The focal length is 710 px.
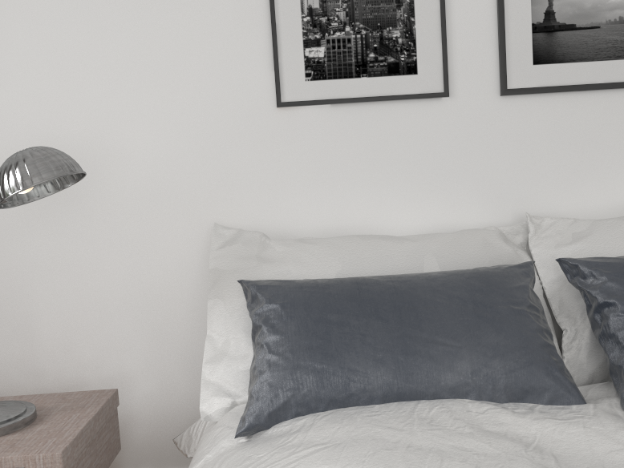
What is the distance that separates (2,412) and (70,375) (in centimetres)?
49

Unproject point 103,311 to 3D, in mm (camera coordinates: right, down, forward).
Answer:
(-670, 250, 2289)

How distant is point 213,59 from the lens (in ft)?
7.36

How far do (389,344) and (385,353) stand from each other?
0.08 feet

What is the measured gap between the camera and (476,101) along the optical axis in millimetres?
2273

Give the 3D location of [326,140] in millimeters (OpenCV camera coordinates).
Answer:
(45, -296, 2269)

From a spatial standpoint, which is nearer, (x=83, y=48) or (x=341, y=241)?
(x=341, y=241)

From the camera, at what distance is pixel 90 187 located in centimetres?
226

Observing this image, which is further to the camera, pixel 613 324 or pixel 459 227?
pixel 459 227

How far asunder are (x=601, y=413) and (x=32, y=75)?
188cm

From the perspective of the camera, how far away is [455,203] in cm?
229

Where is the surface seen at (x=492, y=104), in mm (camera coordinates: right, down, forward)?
(574, -412, 2276)

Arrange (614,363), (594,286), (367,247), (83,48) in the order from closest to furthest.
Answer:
(614,363)
(594,286)
(367,247)
(83,48)

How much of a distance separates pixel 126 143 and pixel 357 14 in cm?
83

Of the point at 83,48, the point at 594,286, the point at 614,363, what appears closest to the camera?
the point at 614,363

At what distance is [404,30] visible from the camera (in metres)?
2.25

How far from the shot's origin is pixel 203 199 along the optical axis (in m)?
2.27

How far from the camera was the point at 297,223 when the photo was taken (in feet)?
7.49

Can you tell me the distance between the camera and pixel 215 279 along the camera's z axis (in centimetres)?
206

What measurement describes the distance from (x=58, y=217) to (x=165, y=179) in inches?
14.1

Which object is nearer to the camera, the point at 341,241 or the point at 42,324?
the point at 341,241

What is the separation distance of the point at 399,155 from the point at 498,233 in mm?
401

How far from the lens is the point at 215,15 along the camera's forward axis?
2.24 m
